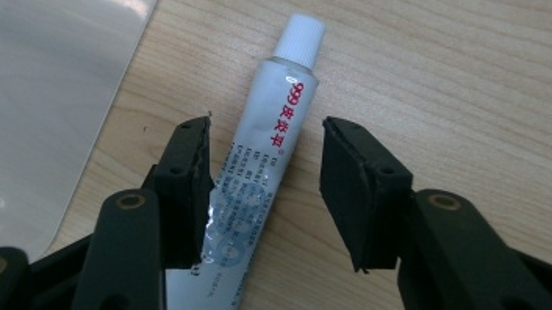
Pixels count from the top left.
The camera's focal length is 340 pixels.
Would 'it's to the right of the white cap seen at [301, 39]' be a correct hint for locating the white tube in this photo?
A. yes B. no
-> B
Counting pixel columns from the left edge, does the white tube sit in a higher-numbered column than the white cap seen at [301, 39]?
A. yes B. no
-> B
